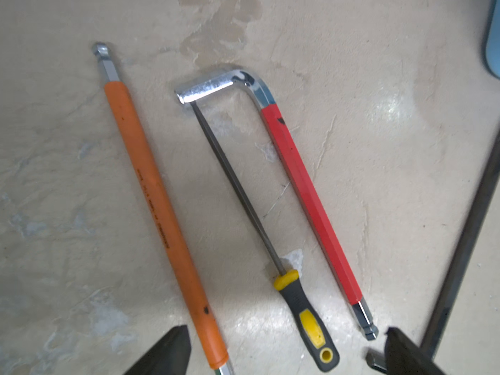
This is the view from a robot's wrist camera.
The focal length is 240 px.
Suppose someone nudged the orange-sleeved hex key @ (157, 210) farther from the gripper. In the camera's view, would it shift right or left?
left
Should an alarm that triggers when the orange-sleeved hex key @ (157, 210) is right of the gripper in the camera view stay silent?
yes
